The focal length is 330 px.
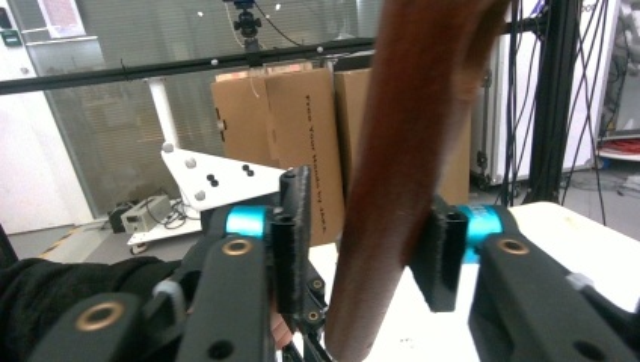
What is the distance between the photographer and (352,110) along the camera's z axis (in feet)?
5.690

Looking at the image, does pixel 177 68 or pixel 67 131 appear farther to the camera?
pixel 67 131

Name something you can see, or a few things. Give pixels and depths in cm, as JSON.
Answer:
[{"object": "wooden handle", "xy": [408, 151], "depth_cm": 7.0}]

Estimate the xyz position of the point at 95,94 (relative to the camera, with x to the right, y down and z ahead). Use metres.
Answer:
(-1.508, -0.582, 2.191)

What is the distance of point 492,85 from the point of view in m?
1.896

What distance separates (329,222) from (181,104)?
4.666 feet

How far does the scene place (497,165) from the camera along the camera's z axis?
2.022 m

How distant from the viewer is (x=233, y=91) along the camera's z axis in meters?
1.573

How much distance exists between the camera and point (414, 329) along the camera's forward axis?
38.7cm

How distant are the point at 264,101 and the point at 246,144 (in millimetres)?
477

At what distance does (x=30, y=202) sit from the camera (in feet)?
7.820

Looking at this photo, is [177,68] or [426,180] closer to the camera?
[426,180]

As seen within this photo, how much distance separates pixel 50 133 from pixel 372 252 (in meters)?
2.899

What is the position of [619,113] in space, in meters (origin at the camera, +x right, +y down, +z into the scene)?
(2.211, -0.493, 2.404)

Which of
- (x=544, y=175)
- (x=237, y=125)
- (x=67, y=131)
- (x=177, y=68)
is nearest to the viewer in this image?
(x=177, y=68)

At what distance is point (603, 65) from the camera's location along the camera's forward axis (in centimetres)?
202.3

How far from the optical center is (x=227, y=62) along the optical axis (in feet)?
3.423

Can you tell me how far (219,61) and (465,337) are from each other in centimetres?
99.6
